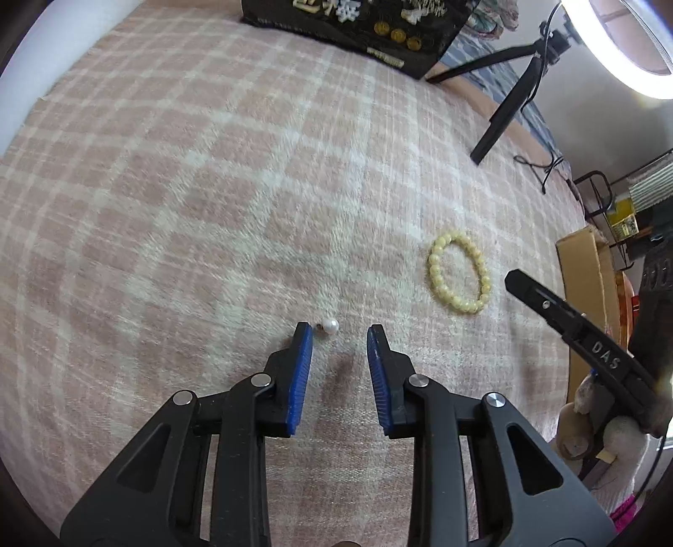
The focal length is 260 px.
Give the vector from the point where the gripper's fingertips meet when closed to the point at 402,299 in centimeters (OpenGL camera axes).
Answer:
(4.0, 1.4, -2.3)

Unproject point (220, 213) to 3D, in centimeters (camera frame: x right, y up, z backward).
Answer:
(-6.2, 2.8, -12.6)

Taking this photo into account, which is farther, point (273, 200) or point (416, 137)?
point (416, 137)

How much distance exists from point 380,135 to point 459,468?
0.207 m

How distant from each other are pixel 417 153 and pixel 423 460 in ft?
0.687

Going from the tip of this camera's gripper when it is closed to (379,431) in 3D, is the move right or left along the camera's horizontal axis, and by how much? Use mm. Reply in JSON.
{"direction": "right", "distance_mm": 25}

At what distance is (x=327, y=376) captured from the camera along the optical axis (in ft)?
0.412

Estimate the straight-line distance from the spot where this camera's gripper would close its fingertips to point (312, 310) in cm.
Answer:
1.7

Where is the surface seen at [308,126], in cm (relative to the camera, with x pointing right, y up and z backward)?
(-2.0, 9.7, -16.3)

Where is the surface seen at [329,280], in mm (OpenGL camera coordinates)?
(-4, -8, -139)

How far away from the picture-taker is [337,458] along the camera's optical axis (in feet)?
0.374

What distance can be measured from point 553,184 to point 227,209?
1.698 feet

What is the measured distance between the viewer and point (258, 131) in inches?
5.80

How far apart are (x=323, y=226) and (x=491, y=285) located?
0.144 metres

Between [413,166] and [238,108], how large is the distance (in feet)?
0.454

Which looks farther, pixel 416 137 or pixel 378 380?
pixel 416 137

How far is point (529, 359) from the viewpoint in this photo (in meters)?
0.188

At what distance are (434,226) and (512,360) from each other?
0.139 m

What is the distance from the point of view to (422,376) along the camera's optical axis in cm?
7.6

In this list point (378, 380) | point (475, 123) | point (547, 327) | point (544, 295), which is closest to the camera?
point (378, 380)

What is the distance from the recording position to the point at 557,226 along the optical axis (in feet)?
0.953

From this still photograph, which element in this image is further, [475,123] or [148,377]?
[475,123]

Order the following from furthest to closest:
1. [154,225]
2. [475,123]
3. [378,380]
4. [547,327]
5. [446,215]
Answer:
1. [475,123]
2. [547,327]
3. [446,215]
4. [154,225]
5. [378,380]

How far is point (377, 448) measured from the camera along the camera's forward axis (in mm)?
123

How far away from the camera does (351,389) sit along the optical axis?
0.128 metres

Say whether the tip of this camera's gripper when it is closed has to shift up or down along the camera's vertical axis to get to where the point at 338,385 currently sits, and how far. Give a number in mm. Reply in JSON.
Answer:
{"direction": "down", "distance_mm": 28}

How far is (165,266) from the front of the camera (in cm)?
10.9
